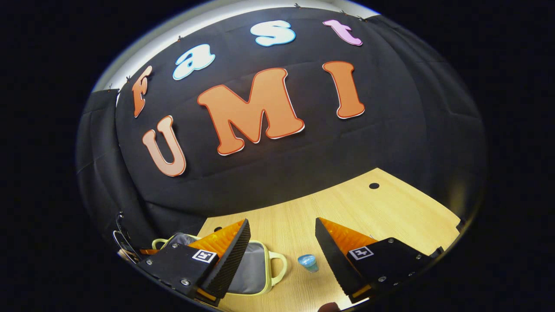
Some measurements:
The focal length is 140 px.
Would you say point (324, 170) is behind point (299, 135), depth-wise, from the camera's view?
A: No
B: Yes
Answer: B: Yes
distance from point (165, 190) to point (203, 80)?
A: 0.192 m
B: 0.355 m
C: 0.658 m
Answer: C: 0.658 m
Straight-line distance, point (246, 205) to point (324, 170)?
A: 0.445 m
B: 2.105 m
C: 0.968 m
Answer: A: 0.445 m
Camera distance of point (356, 110)?
A: 0.276 m
B: 0.937 m
C: 1.727 m
D: 0.508 m
Answer: D: 0.508 m
Of point (246, 205) and point (217, 130), which sits deeper in the scene?
A: point (217, 130)
B: point (246, 205)
Answer: B: point (246, 205)
the depth at point (203, 80)?
A: 0.411 m
B: 0.697 m
Answer: A: 0.411 m
